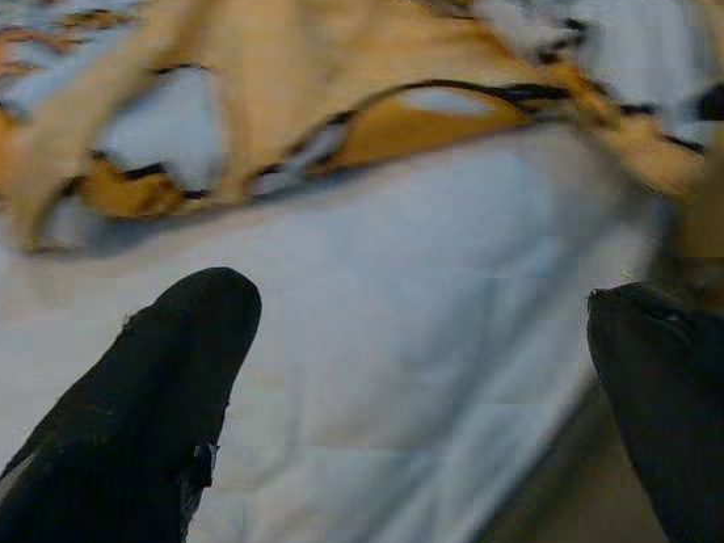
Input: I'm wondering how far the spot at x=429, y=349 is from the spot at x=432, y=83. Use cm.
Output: approx 16.0 cm
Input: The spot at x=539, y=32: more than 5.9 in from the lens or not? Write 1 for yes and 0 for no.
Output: 1
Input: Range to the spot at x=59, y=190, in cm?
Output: I'd estimate 30.3 cm.
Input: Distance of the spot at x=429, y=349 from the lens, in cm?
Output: Depth: 30.2 cm.
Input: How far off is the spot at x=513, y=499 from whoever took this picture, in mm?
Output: About 329 mm from the camera.
